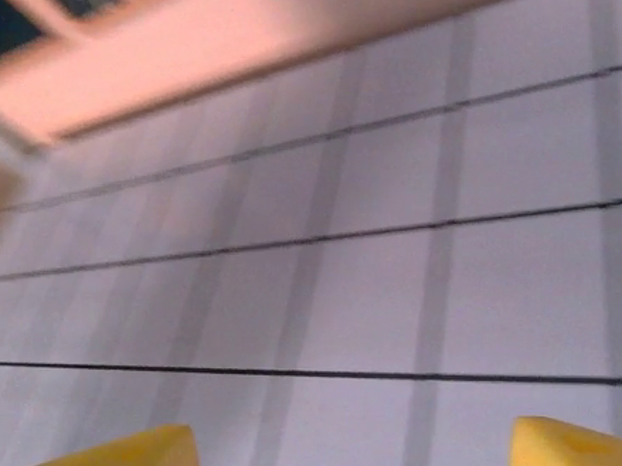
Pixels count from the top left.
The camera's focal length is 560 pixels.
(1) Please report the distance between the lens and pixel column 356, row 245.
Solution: Approximately 38.8 cm.
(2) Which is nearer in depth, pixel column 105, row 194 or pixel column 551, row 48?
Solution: Pixel column 551, row 48.
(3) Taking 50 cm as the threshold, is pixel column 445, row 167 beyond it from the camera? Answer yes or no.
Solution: No.
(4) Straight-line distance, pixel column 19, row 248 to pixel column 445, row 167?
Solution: Approximately 52.9 cm.
